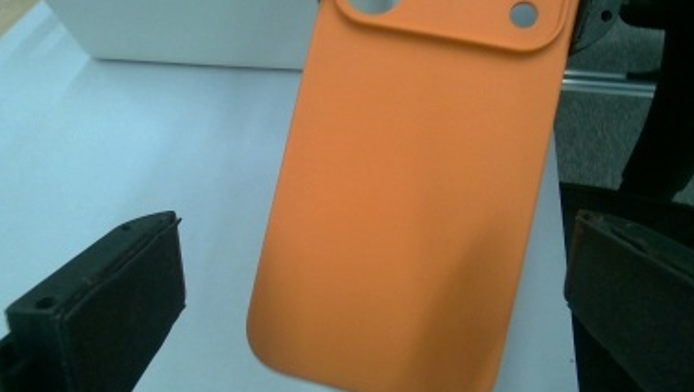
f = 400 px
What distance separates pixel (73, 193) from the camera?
26.7 cm
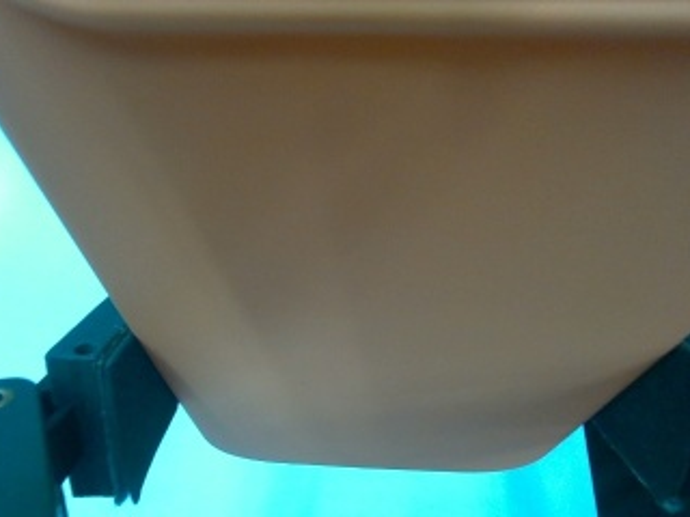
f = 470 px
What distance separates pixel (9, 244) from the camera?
21.0 cm
